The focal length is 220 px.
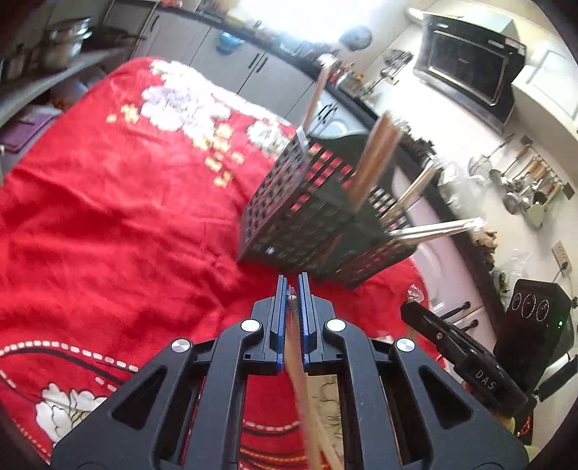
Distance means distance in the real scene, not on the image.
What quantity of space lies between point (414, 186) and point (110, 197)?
0.34 m

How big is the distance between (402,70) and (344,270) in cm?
200.0

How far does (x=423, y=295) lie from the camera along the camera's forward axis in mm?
421

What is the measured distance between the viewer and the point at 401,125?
0.425ft

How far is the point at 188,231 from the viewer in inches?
7.49

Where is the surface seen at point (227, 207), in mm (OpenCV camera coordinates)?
(-69, -26, 243)

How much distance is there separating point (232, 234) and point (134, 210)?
4.10 inches

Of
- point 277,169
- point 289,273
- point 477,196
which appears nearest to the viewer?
point 277,169

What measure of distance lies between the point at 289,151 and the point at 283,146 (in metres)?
0.23

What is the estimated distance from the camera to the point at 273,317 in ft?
0.29

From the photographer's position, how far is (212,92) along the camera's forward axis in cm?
37.9

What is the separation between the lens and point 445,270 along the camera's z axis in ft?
1.66

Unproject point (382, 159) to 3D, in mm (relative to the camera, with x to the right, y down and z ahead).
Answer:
(71, -54, 151)

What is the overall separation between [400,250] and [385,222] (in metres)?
0.05

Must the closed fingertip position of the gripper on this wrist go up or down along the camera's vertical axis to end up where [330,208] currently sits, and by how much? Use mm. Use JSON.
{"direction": "up", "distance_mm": 53}

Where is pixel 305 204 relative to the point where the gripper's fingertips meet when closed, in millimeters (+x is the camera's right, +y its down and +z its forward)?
(14, -55, 40)

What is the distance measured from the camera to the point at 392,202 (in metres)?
0.27

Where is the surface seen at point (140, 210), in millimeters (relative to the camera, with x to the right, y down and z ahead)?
(-133, -18, 168)

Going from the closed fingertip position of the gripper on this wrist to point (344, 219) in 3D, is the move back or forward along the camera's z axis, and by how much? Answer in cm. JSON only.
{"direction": "forward", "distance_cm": 5.8}

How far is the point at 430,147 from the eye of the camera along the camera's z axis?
1014mm

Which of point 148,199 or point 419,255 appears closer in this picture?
point 148,199

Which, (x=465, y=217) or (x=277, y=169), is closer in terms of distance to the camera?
(x=277, y=169)

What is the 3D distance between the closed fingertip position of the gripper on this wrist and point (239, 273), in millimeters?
87

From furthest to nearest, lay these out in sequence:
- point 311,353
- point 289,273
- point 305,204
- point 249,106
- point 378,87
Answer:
point 378,87 > point 249,106 > point 289,273 > point 305,204 > point 311,353

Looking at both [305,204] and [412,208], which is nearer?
[305,204]

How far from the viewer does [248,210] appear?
24.3cm

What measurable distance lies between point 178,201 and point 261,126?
0.899ft
